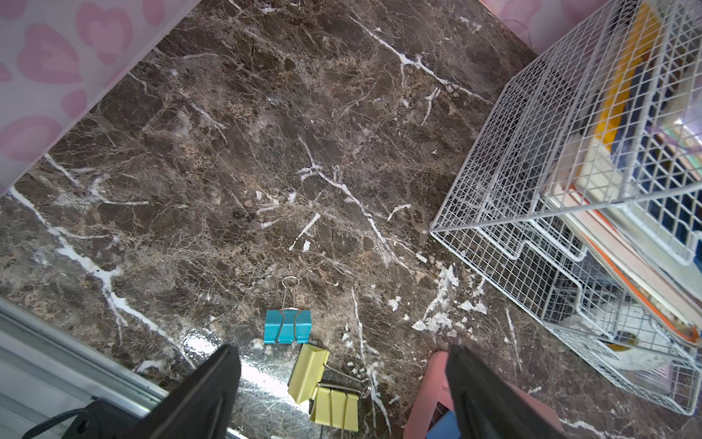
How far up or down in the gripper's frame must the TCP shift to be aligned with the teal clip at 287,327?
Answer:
down by 129 mm
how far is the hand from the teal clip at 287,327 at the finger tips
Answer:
188 mm
